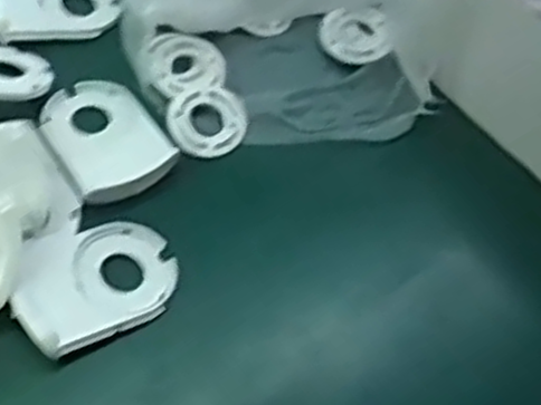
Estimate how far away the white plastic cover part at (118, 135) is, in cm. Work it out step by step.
Edge pixels: (74, 85), (141, 192)
True span: about 7.2 cm
Apparent span = sqrt((141 - 74)^2 + (192 - 85)^2) = 126 px
Focal length: about 870 px
Depth = focal length * true span / apparent span = 870 * 7.2 / 126 = 49.7 cm
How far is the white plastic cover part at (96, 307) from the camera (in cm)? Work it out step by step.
Edge pixels: (10, 312), (166, 248)
True span: about 8.4 cm
Apparent span = sqrt((166 - 10)^2 + (312 - 248)^2) = 169 px
Depth = focal length * true span / apparent span = 870 * 8.4 / 169 = 43.2 cm
